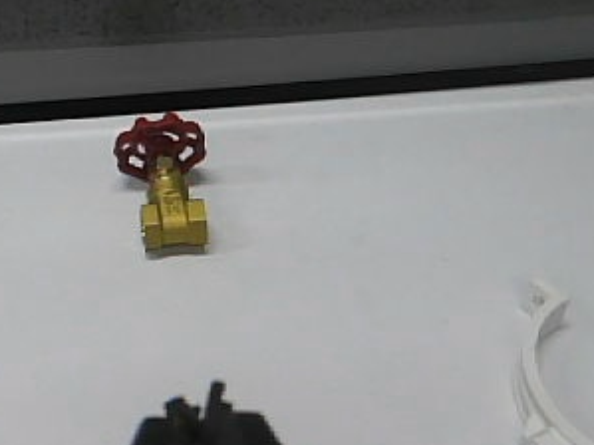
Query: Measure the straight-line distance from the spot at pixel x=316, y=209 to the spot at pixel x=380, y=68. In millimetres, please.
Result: Just about 133mm.
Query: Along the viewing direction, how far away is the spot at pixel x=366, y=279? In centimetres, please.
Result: Close to 51.2cm.
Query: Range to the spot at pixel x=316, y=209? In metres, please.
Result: It's roughly 0.552m from the lens.
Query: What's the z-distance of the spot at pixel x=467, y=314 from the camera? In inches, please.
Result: Somewhere near 19.6in.
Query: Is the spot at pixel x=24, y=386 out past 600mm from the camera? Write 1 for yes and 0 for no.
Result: 0
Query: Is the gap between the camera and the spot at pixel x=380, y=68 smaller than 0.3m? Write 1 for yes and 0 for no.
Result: 0
